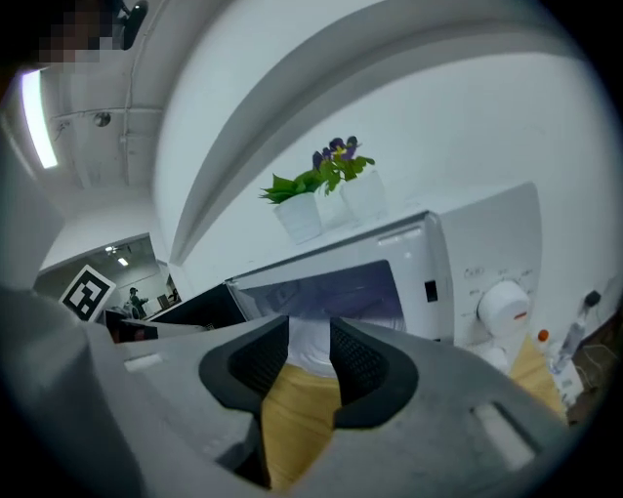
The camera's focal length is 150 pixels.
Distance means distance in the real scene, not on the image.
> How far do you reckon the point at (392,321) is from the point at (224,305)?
~34.5 centimeters.
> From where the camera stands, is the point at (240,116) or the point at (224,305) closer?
The point at (224,305).
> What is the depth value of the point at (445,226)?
~7.7 centimeters.
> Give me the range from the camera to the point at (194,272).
~149.3 centimeters.
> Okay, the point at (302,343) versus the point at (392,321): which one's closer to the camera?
The point at (392,321).
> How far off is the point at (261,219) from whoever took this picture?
~63.8 centimeters.
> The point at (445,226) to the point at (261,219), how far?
~65.4 centimeters.
